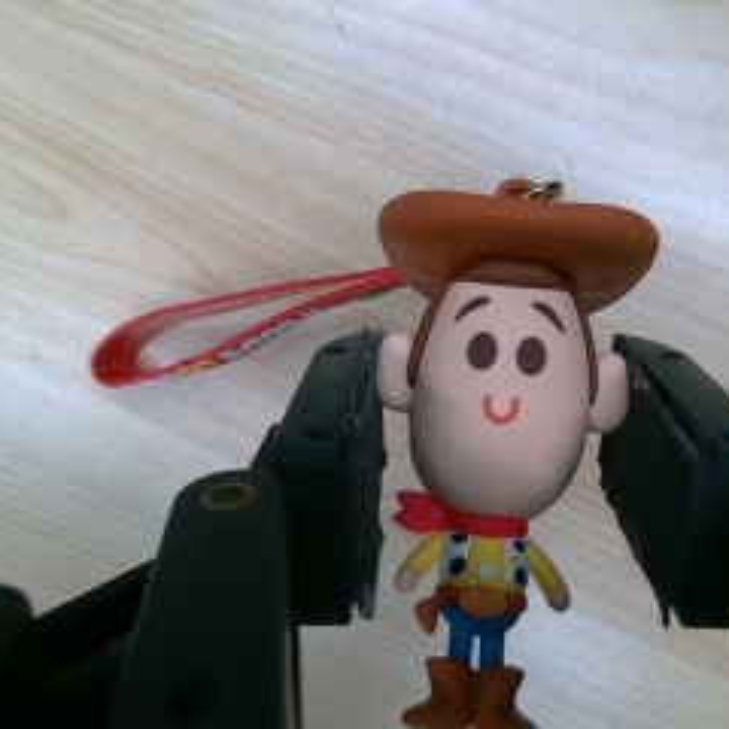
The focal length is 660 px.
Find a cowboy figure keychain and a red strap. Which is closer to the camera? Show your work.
Cowboy figure keychain: pixel (484, 414), depth ≈ 9.0 cm
Red strap: pixel (119, 372), depth ≈ 18.3 cm
Comparison: 9.0 < 18.3
Closer to the camera: cowboy figure keychain
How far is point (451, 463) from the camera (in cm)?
9.1
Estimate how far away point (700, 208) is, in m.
0.19
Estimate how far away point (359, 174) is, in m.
0.18
